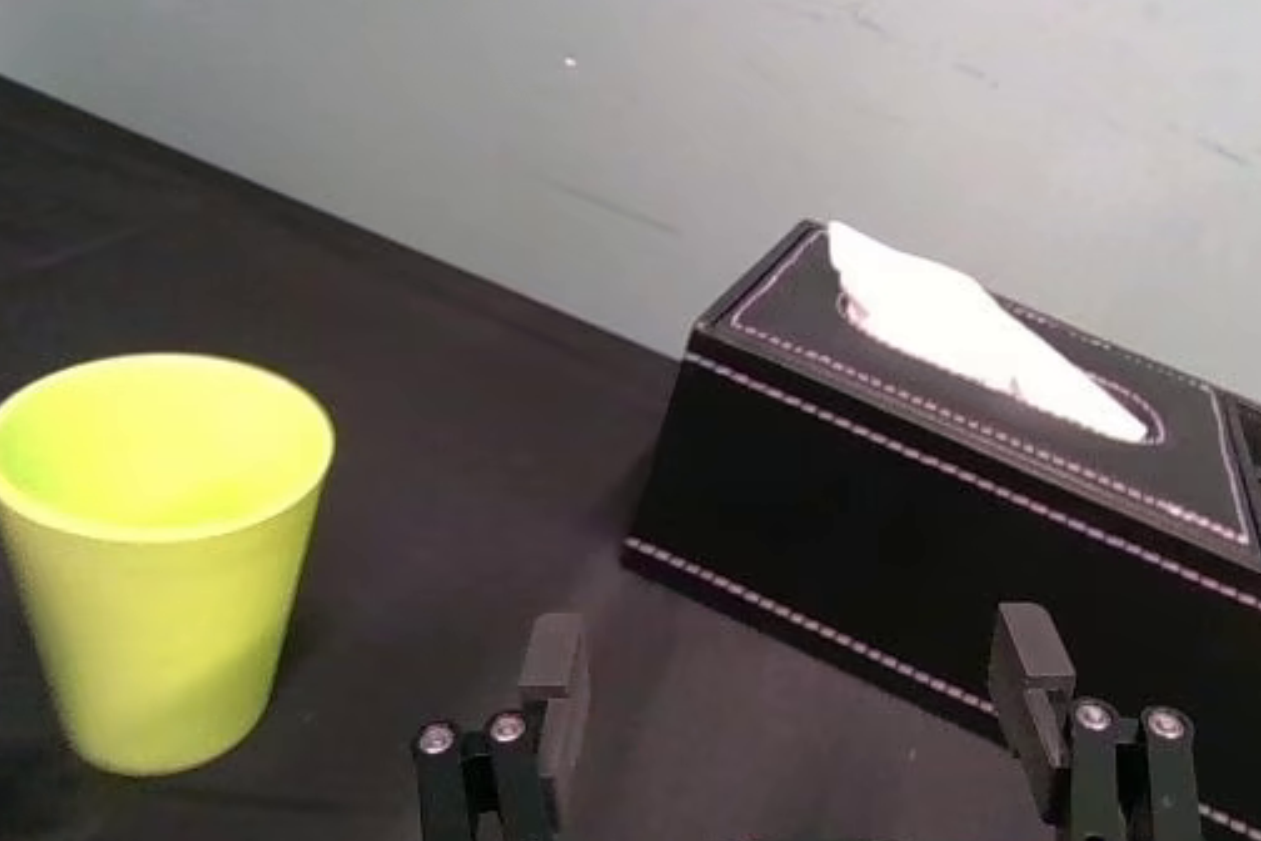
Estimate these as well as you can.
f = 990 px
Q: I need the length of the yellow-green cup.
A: 9.3 cm.
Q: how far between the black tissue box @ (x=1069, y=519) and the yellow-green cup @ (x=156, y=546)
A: 22.0 cm.
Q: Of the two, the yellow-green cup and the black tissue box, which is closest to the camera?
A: The yellow-green cup.
